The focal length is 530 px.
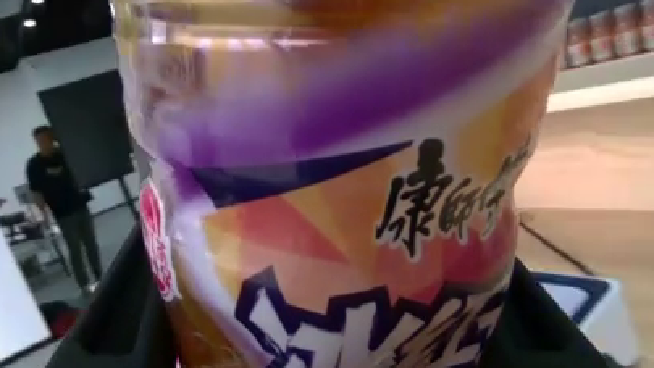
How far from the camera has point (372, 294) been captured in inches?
2.72

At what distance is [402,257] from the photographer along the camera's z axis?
6.8 cm

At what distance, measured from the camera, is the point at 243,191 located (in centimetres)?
6.4

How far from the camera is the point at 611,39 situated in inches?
77.04

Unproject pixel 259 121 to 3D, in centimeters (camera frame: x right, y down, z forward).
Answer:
(-0.8, -0.7, 6.0)

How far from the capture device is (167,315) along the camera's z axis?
8.2 cm

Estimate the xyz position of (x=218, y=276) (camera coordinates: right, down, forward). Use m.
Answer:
(-0.015, 0.013, 0.069)

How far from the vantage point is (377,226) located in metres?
0.065

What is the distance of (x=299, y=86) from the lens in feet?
0.192

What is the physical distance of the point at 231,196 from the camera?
0.064m

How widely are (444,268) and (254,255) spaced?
26 millimetres

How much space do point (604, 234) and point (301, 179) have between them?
67.2 cm

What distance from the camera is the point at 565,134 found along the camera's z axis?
723mm

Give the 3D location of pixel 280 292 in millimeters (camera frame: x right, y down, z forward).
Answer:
(-6, 14, 68)

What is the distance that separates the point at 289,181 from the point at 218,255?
0.015m

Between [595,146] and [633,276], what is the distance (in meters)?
0.211
